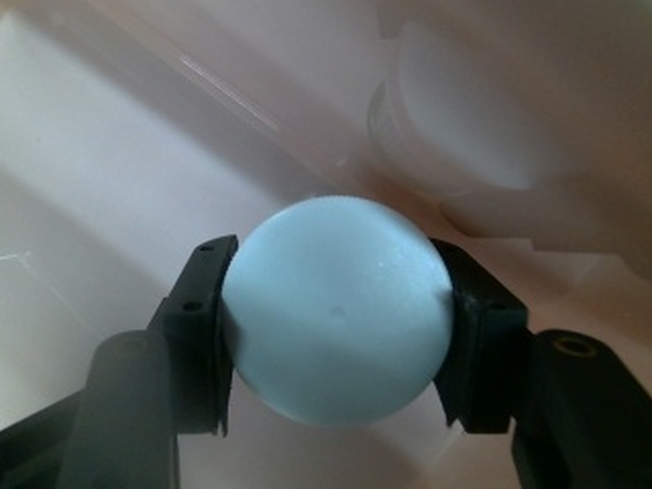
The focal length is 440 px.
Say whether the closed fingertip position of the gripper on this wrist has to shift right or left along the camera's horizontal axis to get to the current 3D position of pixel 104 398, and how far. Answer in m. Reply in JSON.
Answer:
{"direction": "left", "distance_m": 0.027}

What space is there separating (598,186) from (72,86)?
0.572 ft

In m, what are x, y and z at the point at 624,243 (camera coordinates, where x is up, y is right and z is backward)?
(0.000, 0.098, -0.155)

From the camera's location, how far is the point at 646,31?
0.484 feet

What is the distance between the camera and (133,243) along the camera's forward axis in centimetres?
14.4

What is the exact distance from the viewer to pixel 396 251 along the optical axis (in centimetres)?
8.2

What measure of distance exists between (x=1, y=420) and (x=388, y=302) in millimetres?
155

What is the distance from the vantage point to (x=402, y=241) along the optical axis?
3.29 inches

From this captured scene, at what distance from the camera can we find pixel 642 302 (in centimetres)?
15.8

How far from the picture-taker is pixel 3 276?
0.467 ft

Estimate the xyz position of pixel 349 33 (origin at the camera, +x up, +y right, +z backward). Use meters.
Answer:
(0.067, 0.007, -0.142)

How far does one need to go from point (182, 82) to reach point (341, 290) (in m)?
0.097

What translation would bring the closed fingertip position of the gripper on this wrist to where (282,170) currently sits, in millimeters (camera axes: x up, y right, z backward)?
(31, -13, -31)

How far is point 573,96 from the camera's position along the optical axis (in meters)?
0.149

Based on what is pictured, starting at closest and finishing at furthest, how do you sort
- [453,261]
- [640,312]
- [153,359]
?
[153,359]
[453,261]
[640,312]

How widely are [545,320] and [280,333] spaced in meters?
0.114

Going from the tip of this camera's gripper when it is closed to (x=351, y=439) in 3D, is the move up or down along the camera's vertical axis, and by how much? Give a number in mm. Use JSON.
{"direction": "down", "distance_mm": 62}

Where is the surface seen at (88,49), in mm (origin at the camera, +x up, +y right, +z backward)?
(63, -77, -136)

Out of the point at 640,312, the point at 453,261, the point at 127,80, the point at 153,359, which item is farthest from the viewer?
the point at 640,312

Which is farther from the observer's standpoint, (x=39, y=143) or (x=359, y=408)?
(x=39, y=143)

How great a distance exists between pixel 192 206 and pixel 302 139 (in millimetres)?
42

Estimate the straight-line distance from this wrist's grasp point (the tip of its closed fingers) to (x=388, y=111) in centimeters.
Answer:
6.3

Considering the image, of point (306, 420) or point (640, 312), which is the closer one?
point (306, 420)

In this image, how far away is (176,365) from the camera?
73 millimetres

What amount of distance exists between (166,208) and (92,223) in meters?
0.026

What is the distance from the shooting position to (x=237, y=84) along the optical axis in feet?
0.458
